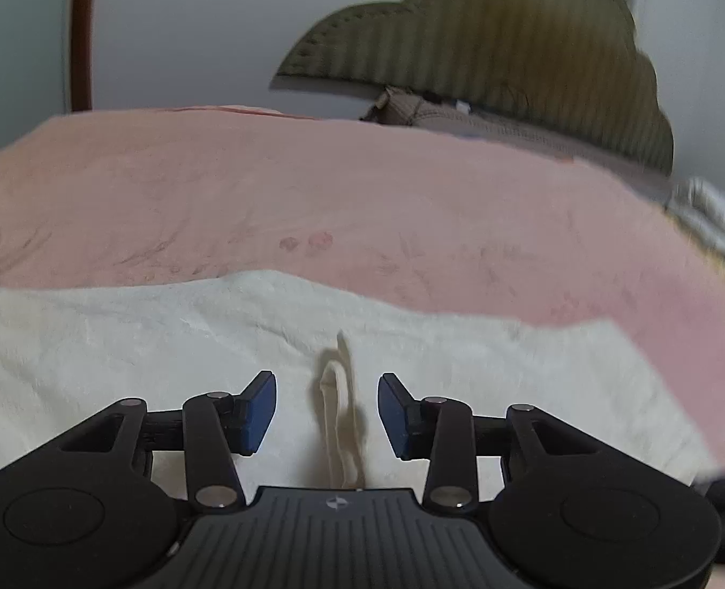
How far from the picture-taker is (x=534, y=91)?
1362 mm

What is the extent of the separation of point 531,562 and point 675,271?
2.060 feet

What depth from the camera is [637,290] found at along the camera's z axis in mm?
379

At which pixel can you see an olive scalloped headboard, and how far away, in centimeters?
(501,35), 121.3 centimeters

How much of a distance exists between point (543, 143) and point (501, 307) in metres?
1.21

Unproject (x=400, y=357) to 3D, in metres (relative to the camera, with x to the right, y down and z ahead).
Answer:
(0.022, 0.036, 0.226)

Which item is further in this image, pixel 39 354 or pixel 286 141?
pixel 286 141

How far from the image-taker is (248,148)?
460 mm

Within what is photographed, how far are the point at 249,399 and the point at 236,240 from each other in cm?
21.7

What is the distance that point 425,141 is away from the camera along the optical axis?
0.63m

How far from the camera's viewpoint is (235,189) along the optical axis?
0.37 m

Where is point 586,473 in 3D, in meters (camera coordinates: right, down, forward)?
(0.043, 0.034, 0.062)

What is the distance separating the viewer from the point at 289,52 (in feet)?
3.92

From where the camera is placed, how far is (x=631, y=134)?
1.52 metres

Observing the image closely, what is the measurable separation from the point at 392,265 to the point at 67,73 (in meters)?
1.47

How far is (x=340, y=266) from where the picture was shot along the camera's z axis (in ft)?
1.02

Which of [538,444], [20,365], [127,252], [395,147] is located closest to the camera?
[538,444]

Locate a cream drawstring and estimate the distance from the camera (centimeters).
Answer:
[340,410], 18.8 centimeters

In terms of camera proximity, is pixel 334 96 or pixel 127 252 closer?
pixel 127 252

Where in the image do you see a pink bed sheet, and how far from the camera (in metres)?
(287, 185), 0.394 metres
